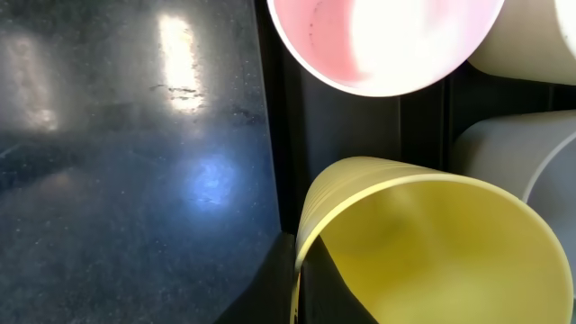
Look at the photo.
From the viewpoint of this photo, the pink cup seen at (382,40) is seventeen centimetres away.
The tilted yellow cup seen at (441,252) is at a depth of twelve centimetres.
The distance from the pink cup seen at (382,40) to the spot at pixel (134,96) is sixteen centimetres.
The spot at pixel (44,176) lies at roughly twenty centimetres from the camera.
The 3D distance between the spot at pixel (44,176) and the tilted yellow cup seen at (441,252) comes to twenty-five centimetres.
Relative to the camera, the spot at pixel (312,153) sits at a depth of nineteen centimetres.
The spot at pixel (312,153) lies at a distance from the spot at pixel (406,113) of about six centimetres.
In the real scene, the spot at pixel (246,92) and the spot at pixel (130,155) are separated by nine centimetres, point to point.
